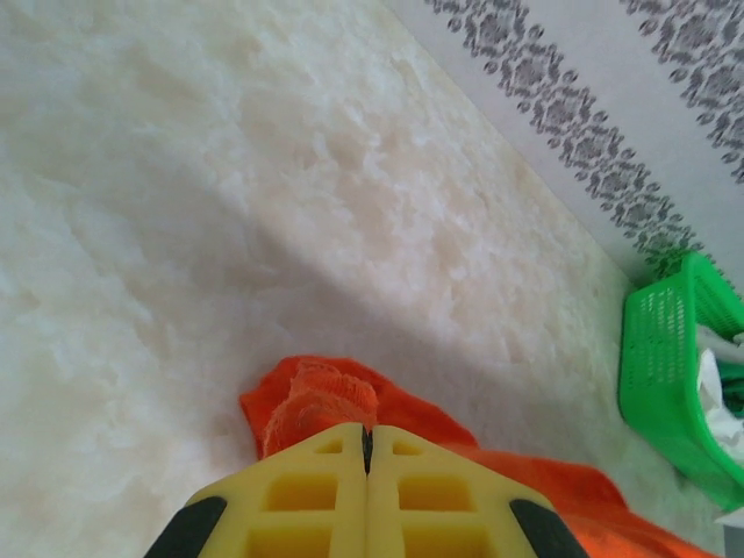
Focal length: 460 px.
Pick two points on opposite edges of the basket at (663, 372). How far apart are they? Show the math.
True size ≈ 27.6 cm
Edge pixels: (680, 259), (680, 471)
Apparent size = 471 - 259 = 212 px
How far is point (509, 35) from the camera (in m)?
0.46
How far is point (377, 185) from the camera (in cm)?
40.1
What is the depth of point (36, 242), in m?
0.24
